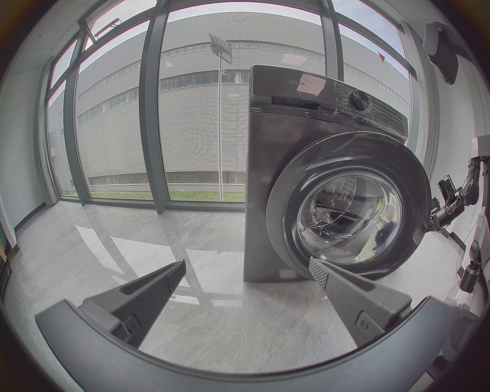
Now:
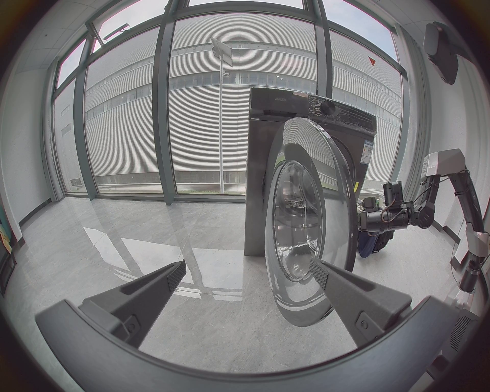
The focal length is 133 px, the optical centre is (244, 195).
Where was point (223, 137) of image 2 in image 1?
[222, 137]
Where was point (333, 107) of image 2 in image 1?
[367, 100]
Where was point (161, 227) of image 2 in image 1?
[151, 241]
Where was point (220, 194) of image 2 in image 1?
[218, 200]
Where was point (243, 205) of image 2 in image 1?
[243, 214]
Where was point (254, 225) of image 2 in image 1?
[256, 253]
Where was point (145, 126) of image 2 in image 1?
[133, 126]
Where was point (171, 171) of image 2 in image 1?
[163, 176]
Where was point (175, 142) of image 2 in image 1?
[166, 143]
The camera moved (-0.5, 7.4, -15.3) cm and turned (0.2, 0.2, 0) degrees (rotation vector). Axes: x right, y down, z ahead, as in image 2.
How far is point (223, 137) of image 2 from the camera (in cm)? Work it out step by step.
In image 1: (222, 137)
Lens distortion: small
Without the rotation = (222, 137) rotated by (-0.2, -0.2, 0) degrees = (222, 138)
Parallax in x = 222 - 223 = -1 px, too small to triangulate
Estimated depth: about 114.9 cm
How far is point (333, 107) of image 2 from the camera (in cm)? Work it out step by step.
In image 1: (367, 100)
Lens distortion: too large to triangulate
Estimated depth: about 38.0 cm
